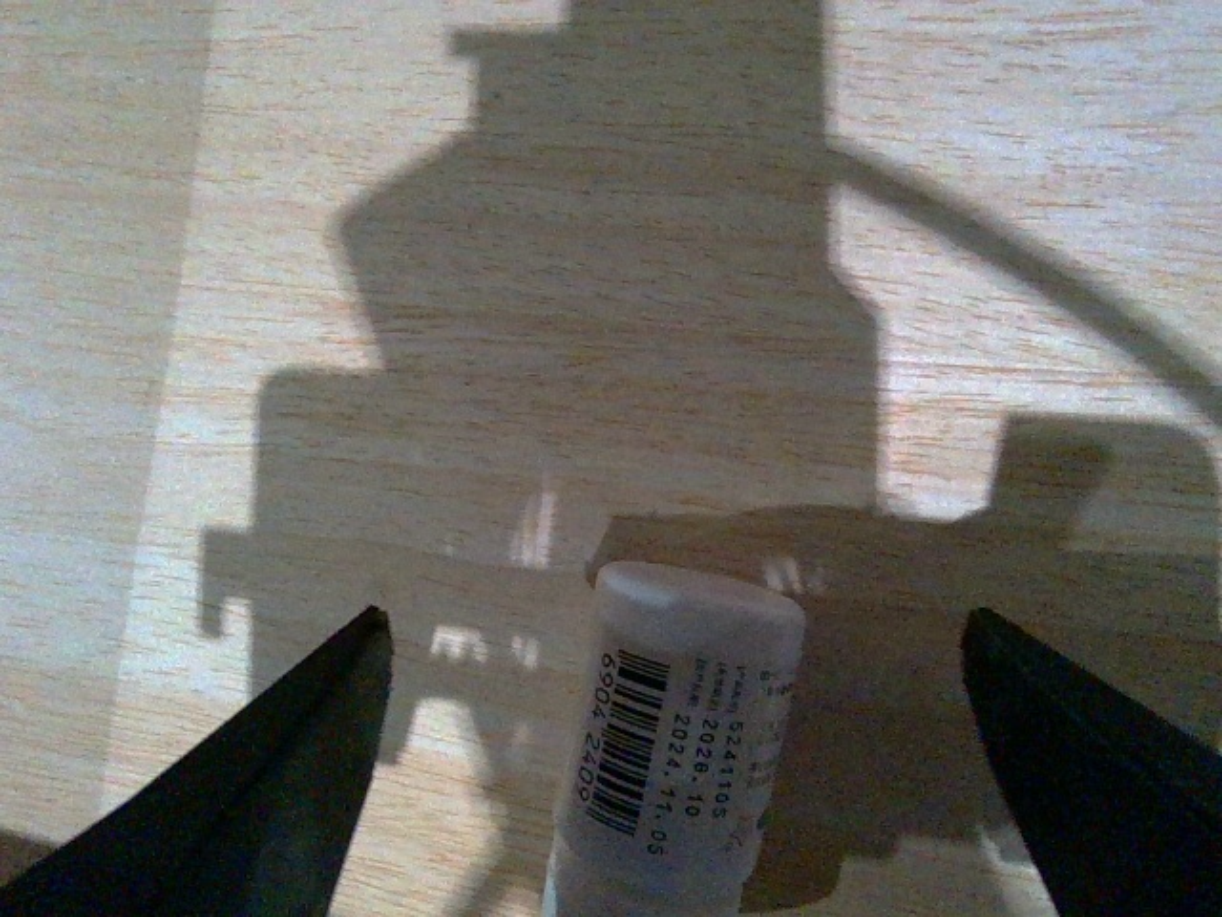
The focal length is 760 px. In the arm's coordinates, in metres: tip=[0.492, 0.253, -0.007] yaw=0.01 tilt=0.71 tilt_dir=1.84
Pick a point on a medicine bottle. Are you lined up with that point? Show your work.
Medicine bottle: pixel (678, 747)
Going straight down, the gripper lands at: (671, 638)
Gap right in the image: about 0.002 m
Gap up in the image: about -0.012 m
Image right, in the arm's axes = (cos(yaw), sin(yaw)) = (cos(0.01), sin(0.01)) = (1.000, 0.010)
Image up, in the arm's axes = (-sin(yaw), cos(yaw)) = (-0.010, 1.000)
Move = gap right * image right + gap up * image up = 0.002 * (1.000, 0.010) + (-0.012) * (-0.010, 1.000) = (0.002, -0.012) m
Target = tip + move = (0.492, 0.253) + (0.002, -0.012) = (0.494, 0.241) m
Distance to move = sqrt(0.002^2 + (-0.012)^2) = 0.012 m
Lined up (within 0.02 m)? 0.012 < 0.02, so yes
